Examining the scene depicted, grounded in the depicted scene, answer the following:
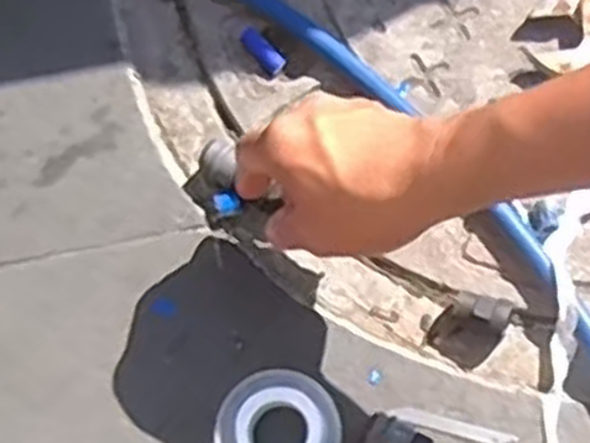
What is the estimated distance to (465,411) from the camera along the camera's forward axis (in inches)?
21.79

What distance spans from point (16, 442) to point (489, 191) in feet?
1.12

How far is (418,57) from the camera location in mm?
643

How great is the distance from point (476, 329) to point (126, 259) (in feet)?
0.75

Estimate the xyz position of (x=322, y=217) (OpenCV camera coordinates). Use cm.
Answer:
(1.4, -0.2, 46.2)

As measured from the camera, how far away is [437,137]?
1.405 ft

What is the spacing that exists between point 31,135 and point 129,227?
0.10 m

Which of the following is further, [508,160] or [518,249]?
[518,249]

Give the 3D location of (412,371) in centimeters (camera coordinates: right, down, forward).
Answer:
(7.2, 9.2, 56.6)

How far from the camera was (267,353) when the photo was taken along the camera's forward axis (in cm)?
58.0

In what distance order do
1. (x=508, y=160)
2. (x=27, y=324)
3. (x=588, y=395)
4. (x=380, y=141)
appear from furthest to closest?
(x=27, y=324), (x=588, y=395), (x=380, y=141), (x=508, y=160)

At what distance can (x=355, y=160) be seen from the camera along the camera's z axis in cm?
45.3

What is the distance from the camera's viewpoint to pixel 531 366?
562 mm

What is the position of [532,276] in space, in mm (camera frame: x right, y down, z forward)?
(149, 35, 574)

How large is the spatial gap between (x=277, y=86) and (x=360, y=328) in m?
0.18

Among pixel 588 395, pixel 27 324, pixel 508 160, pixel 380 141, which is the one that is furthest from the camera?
pixel 27 324

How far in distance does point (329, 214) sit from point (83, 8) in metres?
0.32

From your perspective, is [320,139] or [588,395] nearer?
[320,139]

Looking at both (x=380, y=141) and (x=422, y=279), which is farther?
(x=422, y=279)

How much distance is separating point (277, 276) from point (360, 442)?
12.0 cm

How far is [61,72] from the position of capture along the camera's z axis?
0.67 metres

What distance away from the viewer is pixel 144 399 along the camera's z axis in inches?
22.61

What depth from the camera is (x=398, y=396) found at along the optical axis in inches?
22.03
